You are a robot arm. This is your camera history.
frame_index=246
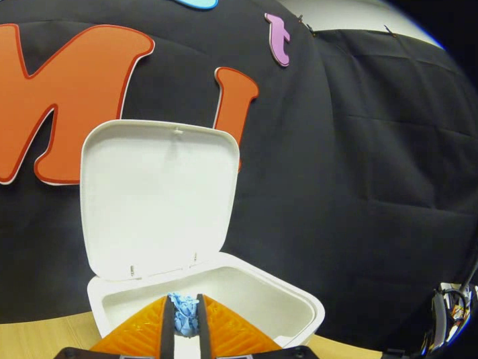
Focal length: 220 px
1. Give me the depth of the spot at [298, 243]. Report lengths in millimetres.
724 mm.
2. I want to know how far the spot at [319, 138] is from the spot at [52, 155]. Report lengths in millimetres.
767 mm.
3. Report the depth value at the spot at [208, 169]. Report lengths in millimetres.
268 mm.
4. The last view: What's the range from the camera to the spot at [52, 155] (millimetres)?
216 mm.
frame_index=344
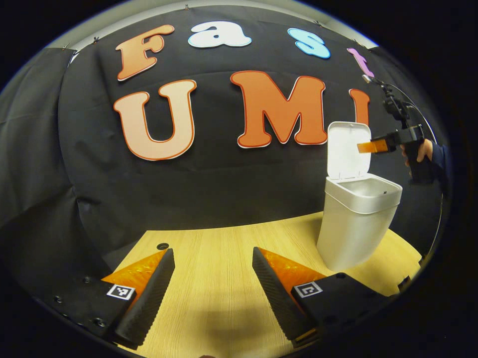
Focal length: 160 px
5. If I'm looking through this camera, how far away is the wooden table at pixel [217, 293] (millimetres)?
326 mm.
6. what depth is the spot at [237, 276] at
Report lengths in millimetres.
397 mm.
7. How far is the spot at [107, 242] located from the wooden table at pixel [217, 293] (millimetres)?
514 mm.
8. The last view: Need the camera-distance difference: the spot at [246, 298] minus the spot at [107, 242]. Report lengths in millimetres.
-143 mm.
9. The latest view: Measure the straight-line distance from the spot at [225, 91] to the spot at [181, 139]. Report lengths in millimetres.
227 mm.
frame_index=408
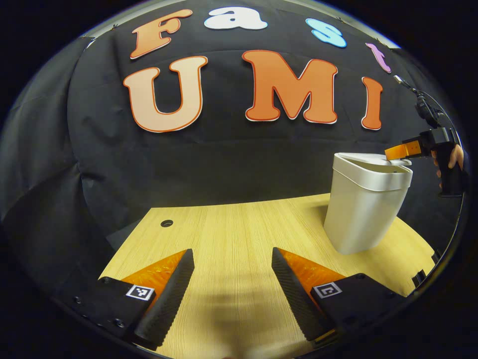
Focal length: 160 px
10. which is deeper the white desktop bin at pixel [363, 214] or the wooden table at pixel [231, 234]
The wooden table.
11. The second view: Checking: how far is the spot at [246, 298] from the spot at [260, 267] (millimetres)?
324 mm.
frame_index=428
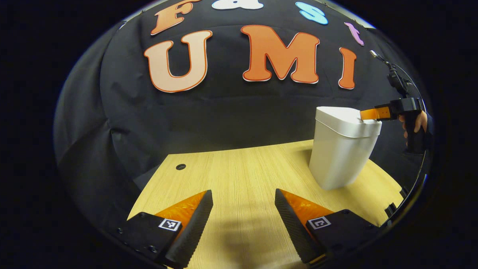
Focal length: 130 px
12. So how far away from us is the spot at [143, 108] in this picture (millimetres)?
444 mm.
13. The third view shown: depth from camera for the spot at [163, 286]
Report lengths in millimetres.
72 mm.
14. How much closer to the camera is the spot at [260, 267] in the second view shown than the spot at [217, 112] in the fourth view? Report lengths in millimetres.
407 mm.
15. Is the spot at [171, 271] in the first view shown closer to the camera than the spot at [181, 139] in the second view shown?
Yep.
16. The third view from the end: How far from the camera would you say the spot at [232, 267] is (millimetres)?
438 mm.
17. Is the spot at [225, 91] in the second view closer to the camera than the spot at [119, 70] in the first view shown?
Nope.
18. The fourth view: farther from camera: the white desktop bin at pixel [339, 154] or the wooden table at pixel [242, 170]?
The wooden table.
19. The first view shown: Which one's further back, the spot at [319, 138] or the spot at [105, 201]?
The spot at [319, 138].
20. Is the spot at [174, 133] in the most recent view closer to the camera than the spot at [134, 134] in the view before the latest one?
Nope.
